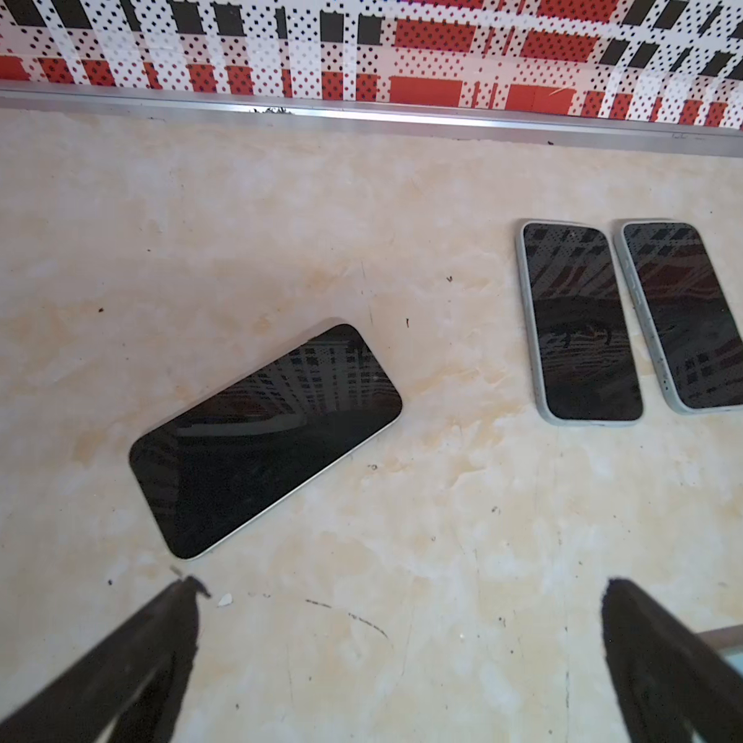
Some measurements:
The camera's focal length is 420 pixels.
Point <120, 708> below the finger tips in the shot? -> Yes.
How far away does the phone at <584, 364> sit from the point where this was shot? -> 28.8 centimetres.
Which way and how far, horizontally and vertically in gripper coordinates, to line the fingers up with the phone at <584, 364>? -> 12.9 centimetres to the right, 4.0 centimetres down.
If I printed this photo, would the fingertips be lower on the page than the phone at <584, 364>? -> Yes.
